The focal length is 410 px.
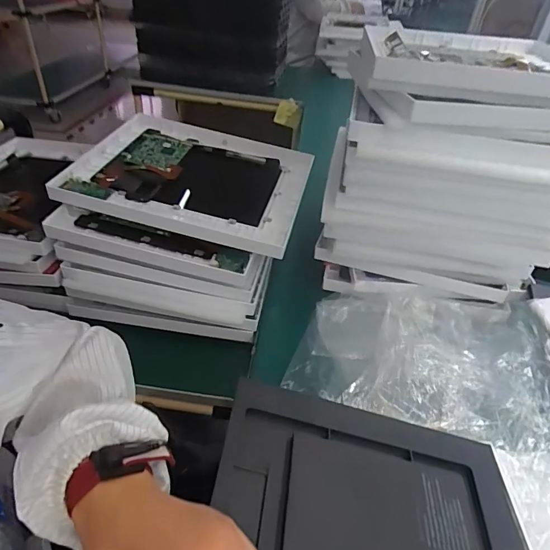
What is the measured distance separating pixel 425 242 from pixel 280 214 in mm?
194

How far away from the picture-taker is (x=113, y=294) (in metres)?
0.50

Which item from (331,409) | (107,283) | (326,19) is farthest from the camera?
(326,19)

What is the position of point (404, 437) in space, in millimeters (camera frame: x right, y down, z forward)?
(116, 146, 370)

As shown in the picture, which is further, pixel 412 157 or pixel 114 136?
pixel 114 136

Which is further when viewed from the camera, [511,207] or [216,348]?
[216,348]

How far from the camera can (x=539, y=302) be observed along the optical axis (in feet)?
1.63

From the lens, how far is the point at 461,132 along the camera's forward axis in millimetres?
385

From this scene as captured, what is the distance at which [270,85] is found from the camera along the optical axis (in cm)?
138.4

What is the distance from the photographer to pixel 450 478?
35.4 cm

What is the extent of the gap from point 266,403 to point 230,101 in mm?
1249

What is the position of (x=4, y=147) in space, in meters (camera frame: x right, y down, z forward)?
(-0.483, -0.228, 0.737)

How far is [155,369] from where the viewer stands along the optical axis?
0.52 m

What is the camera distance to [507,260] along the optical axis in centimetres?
47.0

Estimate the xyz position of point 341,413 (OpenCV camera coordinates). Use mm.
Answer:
(60, 124, 372)

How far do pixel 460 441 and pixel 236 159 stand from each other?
1.609 feet

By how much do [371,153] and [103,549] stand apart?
1.245ft

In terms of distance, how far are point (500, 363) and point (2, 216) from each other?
25.83 inches

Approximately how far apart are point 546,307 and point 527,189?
0.567 feet

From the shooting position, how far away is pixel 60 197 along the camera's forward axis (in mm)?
510

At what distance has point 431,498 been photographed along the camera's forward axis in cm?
33.5

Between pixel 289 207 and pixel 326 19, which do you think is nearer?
pixel 289 207

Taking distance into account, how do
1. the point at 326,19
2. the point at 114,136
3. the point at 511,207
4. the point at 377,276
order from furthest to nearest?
1. the point at 326,19
2. the point at 114,136
3. the point at 377,276
4. the point at 511,207
